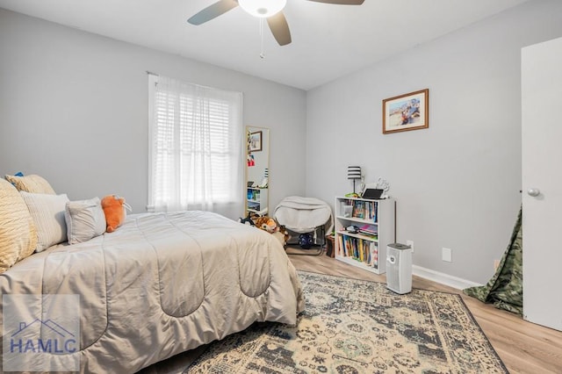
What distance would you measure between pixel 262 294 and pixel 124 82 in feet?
8.65

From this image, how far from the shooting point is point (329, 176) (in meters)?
4.05

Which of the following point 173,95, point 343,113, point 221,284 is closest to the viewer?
point 221,284

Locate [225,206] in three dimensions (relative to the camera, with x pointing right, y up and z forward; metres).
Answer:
(-0.75, -0.26, 3.60)

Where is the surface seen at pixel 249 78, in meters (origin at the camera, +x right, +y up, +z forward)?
(-0.44, 1.53, 3.78)

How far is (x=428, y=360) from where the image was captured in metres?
1.54

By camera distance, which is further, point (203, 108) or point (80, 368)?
point (203, 108)

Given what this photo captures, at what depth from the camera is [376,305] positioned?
86.7 inches

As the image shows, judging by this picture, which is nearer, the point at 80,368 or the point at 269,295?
the point at 80,368

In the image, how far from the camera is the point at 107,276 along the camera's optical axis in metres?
1.28

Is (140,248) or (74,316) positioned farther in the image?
(140,248)

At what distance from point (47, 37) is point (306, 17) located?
2394 millimetres

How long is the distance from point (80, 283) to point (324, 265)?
2572mm

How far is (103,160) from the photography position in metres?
2.77

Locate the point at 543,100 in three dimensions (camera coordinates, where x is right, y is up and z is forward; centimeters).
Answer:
(184, 61, 188)

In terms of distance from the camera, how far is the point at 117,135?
112 inches

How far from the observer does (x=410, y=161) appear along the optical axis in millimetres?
3029

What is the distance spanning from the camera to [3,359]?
3.54 ft

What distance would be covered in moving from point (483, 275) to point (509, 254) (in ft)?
1.30

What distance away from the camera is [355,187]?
3.63m

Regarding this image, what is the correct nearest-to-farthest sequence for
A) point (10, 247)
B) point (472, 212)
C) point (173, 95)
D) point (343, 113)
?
1. point (10, 247)
2. point (472, 212)
3. point (173, 95)
4. point (343, 113)

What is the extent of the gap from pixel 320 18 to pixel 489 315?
2816 millimetres

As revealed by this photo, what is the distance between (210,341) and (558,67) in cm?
289
